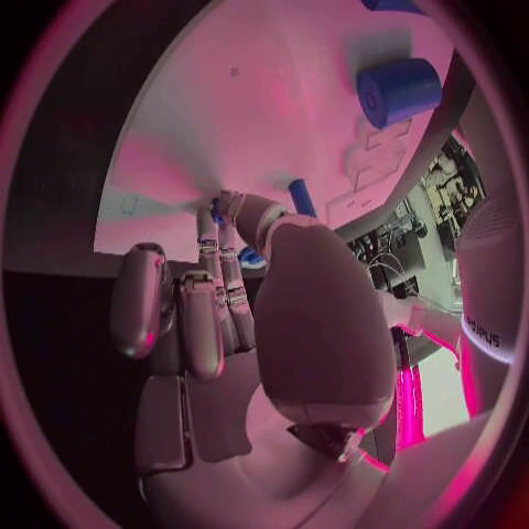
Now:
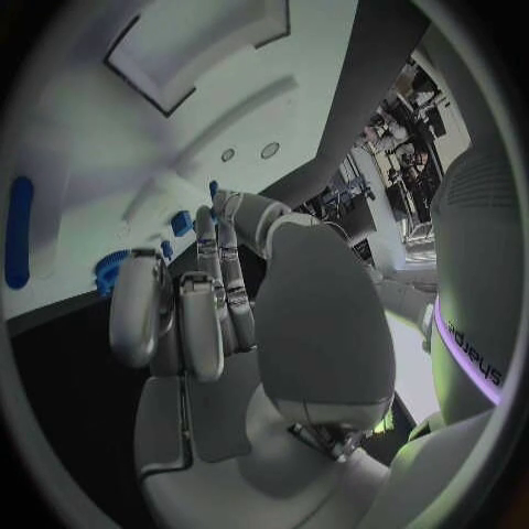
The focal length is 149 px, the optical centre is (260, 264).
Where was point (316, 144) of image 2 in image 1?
[386, 197]
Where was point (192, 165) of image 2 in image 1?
[336, 206]
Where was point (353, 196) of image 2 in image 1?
[404, 232]
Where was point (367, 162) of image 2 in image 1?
[419, 197]
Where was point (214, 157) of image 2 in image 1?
[345, 204]
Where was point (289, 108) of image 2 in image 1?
[381, 184]
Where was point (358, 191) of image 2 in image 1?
[410, 226]
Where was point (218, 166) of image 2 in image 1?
[343, 208]
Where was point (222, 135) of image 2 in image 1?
[354, 195]
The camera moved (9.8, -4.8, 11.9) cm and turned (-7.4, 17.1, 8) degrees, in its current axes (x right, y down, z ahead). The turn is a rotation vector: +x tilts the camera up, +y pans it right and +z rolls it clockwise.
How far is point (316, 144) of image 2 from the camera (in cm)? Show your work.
Match in image 1: (386, 197)
Lens distortion: too large to triangulate
Estimated depth: about 18.8 cm
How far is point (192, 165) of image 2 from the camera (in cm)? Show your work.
Match in image 1: (336, 206)
Lens distortion: too large to triangulate
Estimated depth: about 10.5 cm
